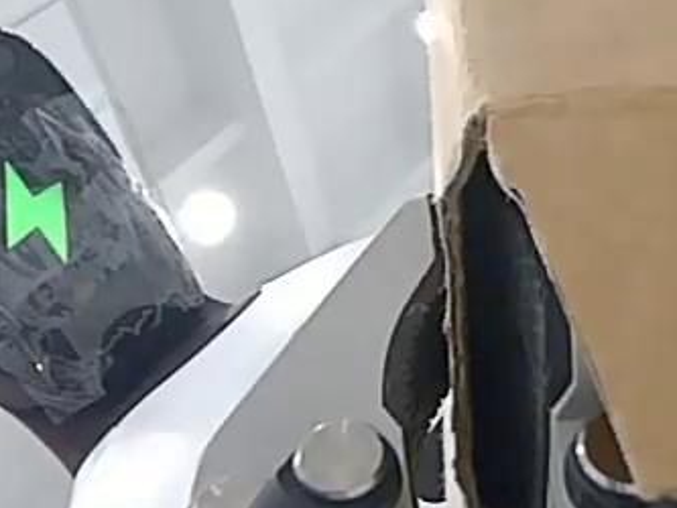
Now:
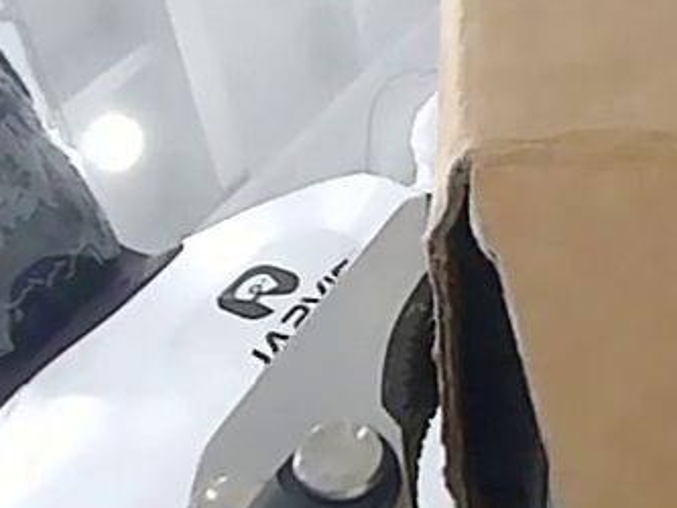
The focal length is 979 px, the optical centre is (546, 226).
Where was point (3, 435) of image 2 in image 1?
[92, 476]
